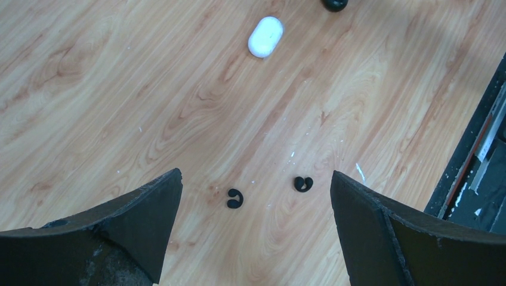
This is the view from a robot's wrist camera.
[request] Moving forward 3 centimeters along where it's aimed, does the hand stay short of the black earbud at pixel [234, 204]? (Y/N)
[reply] Y
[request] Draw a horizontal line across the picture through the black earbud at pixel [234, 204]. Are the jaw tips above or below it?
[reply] above
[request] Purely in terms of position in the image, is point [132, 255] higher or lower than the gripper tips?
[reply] lower
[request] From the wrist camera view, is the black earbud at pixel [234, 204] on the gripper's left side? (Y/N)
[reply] Y
